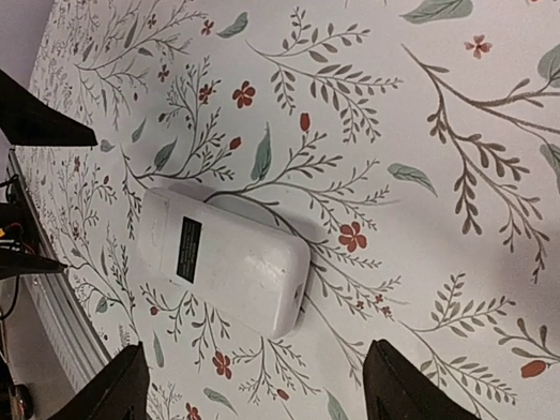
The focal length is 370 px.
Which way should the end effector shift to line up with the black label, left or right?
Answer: left
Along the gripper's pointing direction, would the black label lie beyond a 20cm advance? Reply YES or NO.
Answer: NO
